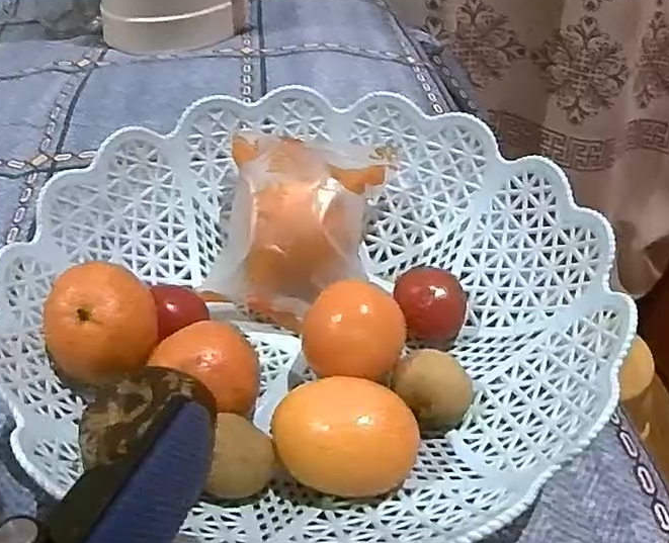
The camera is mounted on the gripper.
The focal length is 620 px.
* **deeper of the spot at 634,138 and the spot at 281,230:** The spot at 634,138
* **the spot at 385,109 camera distance:** 28 cm
* **farther of the spot at 313,452 and the spot at 316,338:** The spot at 316,338
* **further back: the spot at 617,0 or the spot at 317,248:** The spot at 617,0
* **3D dist the spot at 316,338 to the spot at 634,138:** 78 cm
